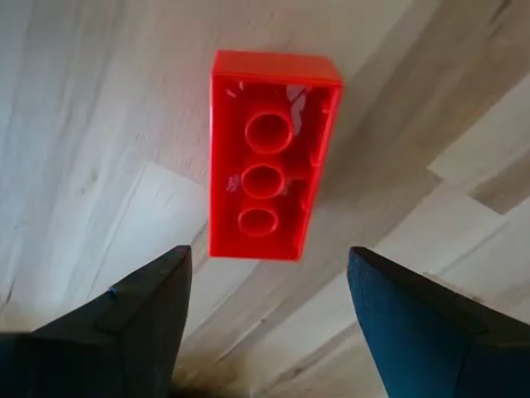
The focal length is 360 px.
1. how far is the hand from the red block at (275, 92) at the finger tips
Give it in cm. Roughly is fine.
Approx. 5 cm.
